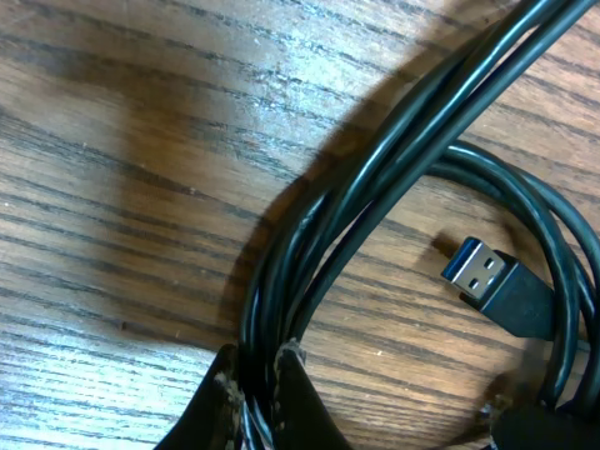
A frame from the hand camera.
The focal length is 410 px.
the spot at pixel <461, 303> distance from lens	11.8 cm.
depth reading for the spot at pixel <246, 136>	9.0 cm.
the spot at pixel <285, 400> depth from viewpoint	6.9 cm.
